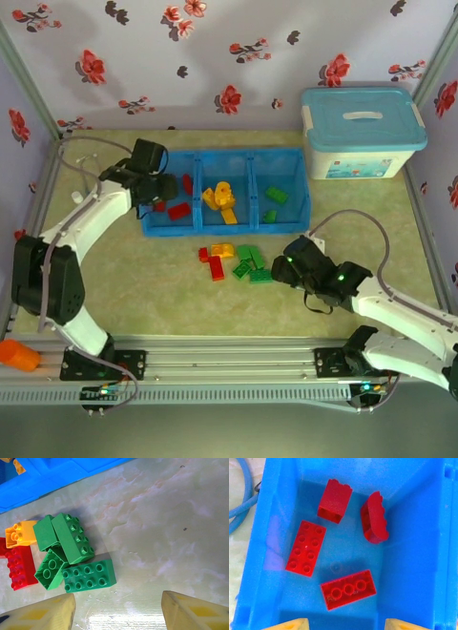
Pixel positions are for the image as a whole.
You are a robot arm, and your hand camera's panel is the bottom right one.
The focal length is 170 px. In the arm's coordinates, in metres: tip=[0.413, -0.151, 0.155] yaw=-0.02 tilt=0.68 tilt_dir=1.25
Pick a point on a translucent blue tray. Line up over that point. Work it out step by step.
Translucent blue tray: pixel (274, 522)
Going straight down, the gripper lands at: (325, 599)
Offset right in the image: about -0.047 m
Offset up in the image: about 0.064 m
Image right, in the arm's axes = (cos(yaw), sin(yaw)) = (cos(-0.02), sin(-0.02)) = (1.000, -0.020)
Image up, in the arm's axes = (-sin(yaw), cos(yaw)) = (0.020, 1.000)
Move = offset right * image right + offset up * image up = -0.047 * (1.000, -0.020) + 0.064 * (0.020, 1.000) = (-0.046, 0.065) m
New position = tip + move = (0.413, -0.151) + (-0.046, 0.065) = (0.367, -0.086) m
Distance to move = sqrt((-0.046)^2 + 0.065^2) = 0.080 m
Lined up before the move (within 0.02 m)? 0.080 >= 0.02, so no
